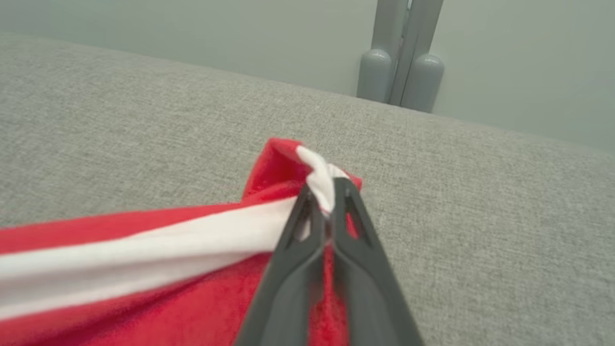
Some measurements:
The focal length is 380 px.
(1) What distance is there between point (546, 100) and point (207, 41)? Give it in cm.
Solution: I get 44.8 cm.
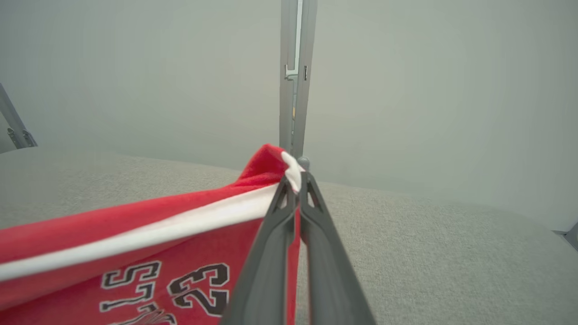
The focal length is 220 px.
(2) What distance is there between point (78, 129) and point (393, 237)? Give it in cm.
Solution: I get 99.8 cm.
